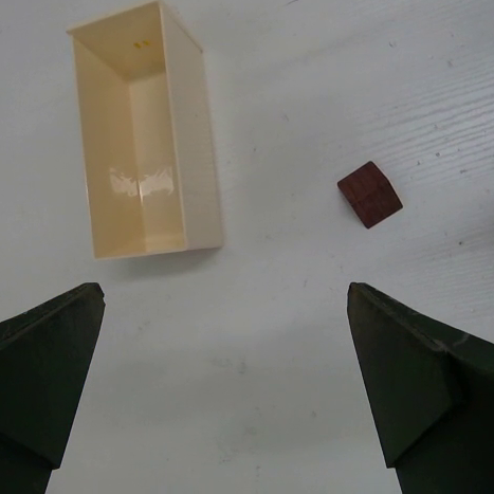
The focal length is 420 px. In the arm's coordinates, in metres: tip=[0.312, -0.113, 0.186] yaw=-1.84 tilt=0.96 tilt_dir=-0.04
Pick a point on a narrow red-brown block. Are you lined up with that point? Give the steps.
Narrow red-brown block: pixel (367, 189)
Spot straight below the gripper: (301, 273)
Gap right in the picture: about 0.049 m
Gap up in the picture: about 0.058 m
Picture right, in the arm's axes = (cos(yaw), sin(yaw)) = (cos(-1.84), sin(-1.84)) = (-0.266, -0.964)
Picture up, in the arm's axes = (-sin(yaw), cos(yaw)) = (0.964, -0.266)
Move = gap right * picture right + gap up * picture up = 0.049 * (-0.266, -0.964) + 0.058 * (0.964, -0.266) = (0.043, -0.063) m
New position = tip + move = (0.312, -0.113) + (0.043, -0.063) = (0.355, -0.176) m
Distance to move = sqrt(0.043^2 + (-0.063)^2) = 0.076 m
Lined up (within 0.02 m)? 0.076 >= 0.02, so no
